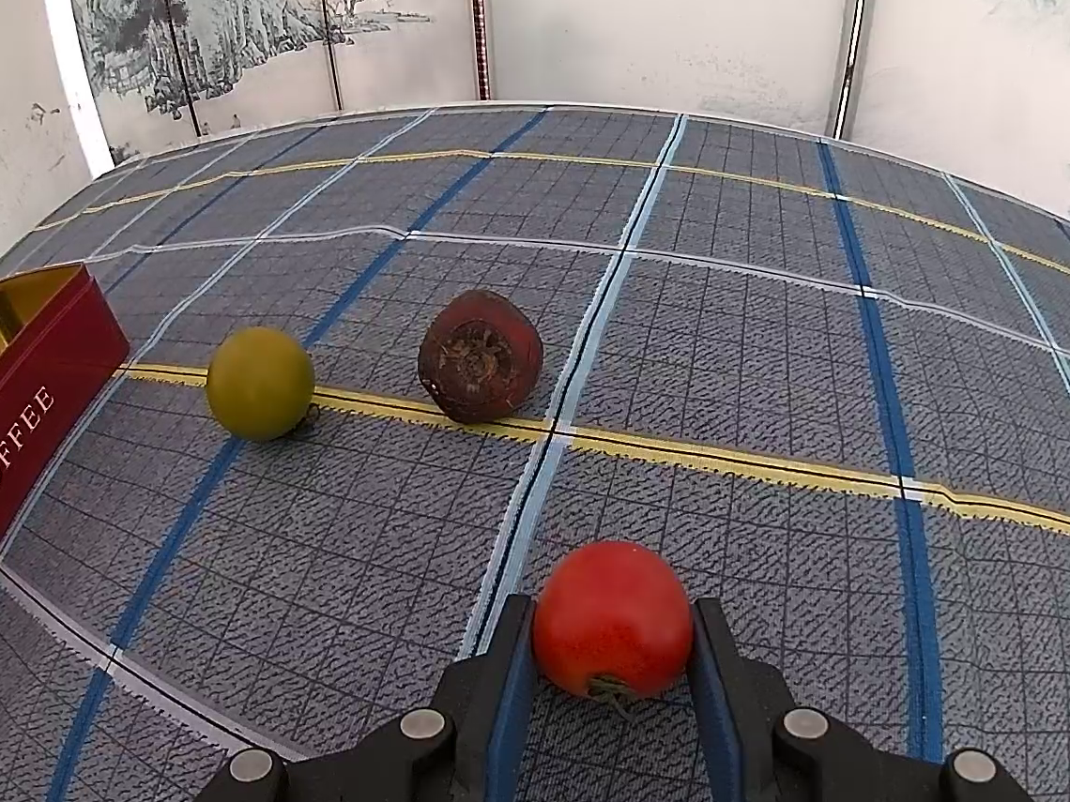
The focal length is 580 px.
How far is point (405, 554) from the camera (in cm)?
13.9
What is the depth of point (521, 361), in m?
0.16
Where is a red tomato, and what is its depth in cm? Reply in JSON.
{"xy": [612, 617], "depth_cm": 10.0}
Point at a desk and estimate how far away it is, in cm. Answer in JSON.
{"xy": [802, 357], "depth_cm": 19.0}
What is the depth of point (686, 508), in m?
0.15
